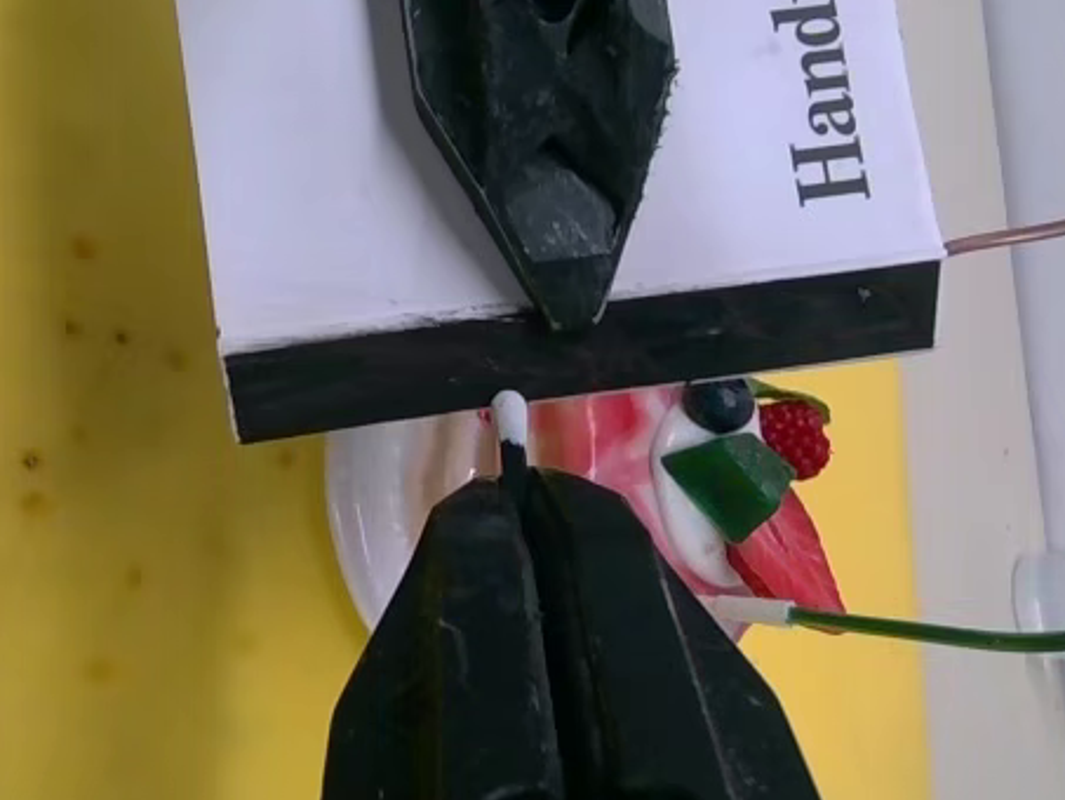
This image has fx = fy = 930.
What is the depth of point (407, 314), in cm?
11.8
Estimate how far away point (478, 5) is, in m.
0.106
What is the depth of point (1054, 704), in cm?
60.2
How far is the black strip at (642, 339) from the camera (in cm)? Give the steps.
Real size ≈ 9.3 cm
Opposite edges: (231, 397), (936, 299)
Apparent size = √((936 − 231)² + (397 − 299)²) = 712 px
Distance from the camera = focal length × real size / apparent size = 930 × 9.3 / 712 = 12.1 cm
